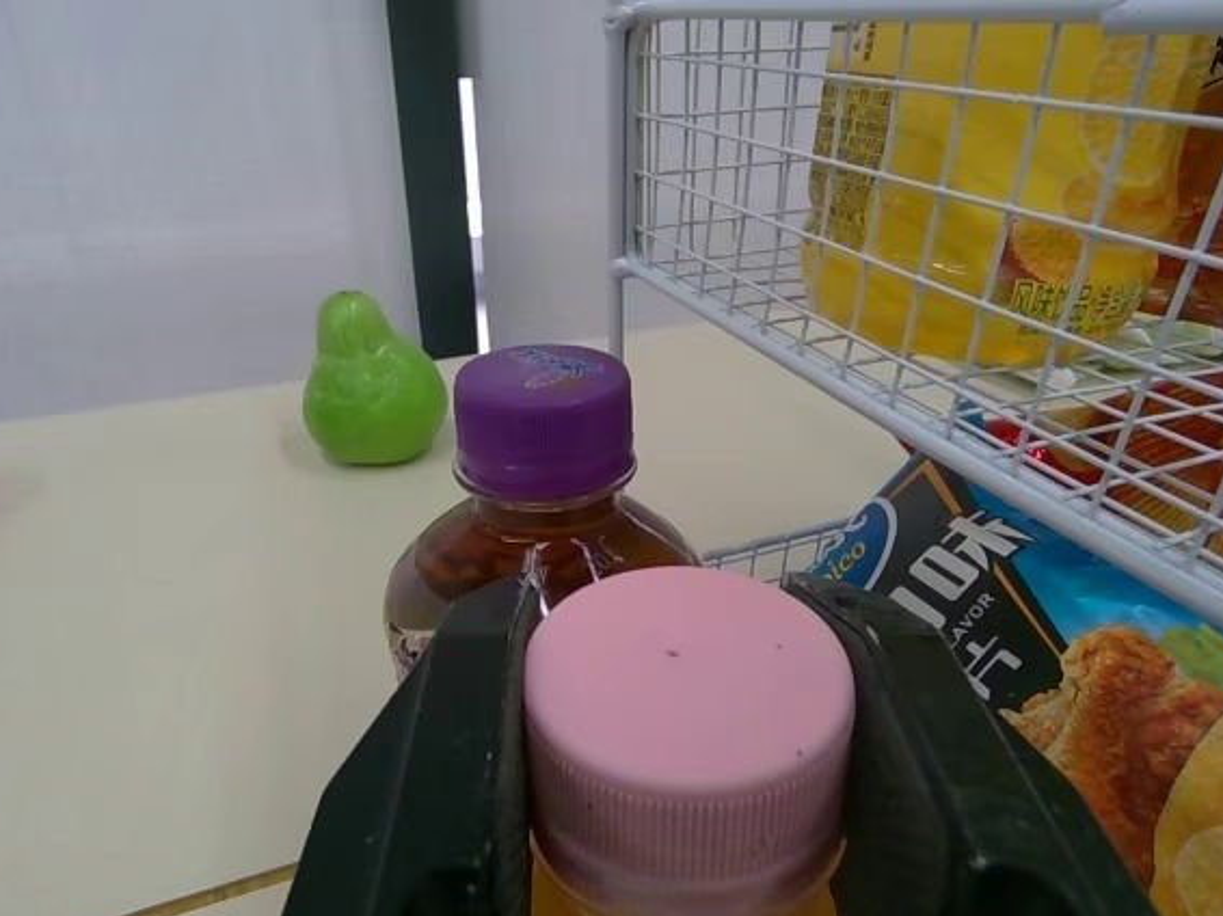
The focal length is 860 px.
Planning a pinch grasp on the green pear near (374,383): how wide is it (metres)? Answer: Around 0.066 metres
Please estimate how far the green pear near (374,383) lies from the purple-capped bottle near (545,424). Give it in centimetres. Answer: Around 31.4 centimetres
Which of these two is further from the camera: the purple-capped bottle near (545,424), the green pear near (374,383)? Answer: The green pear
